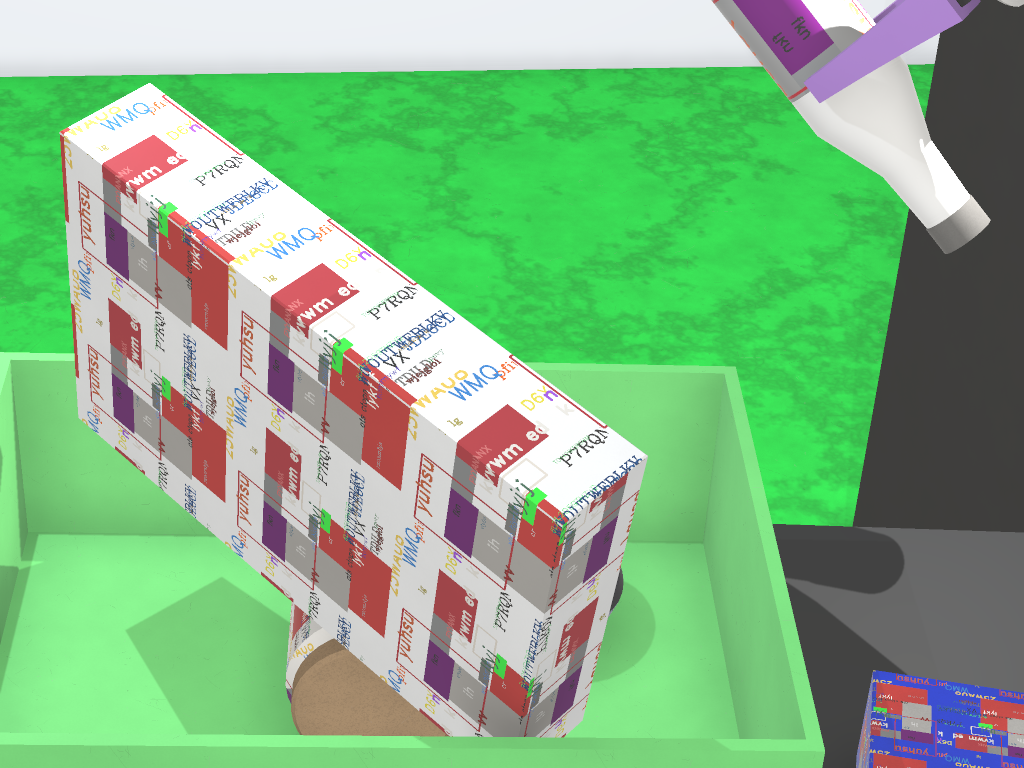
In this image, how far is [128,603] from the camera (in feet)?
3.71

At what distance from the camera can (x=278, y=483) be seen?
94.4 cm

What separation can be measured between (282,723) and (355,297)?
289 millimetres

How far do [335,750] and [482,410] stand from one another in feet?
0.54

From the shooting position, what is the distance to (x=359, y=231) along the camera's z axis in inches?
117.10

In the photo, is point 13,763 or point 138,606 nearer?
point 13,763

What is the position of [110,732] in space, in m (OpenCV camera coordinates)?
(-0.203, 0.176, 1.048)

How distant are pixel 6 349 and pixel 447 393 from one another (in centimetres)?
194.4

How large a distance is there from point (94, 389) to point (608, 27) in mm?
2494

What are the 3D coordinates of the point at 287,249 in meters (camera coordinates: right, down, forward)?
(-0.095, -0.057, 0.882)

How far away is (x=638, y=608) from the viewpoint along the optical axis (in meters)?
1.15

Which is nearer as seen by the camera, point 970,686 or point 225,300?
point 225,300

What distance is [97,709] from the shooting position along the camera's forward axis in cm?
106.1

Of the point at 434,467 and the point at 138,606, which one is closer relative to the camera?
the point at 434,467

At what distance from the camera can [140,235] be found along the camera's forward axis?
0.91 metres

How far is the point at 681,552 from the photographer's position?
46.92 inches

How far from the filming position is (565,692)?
92.5 cm
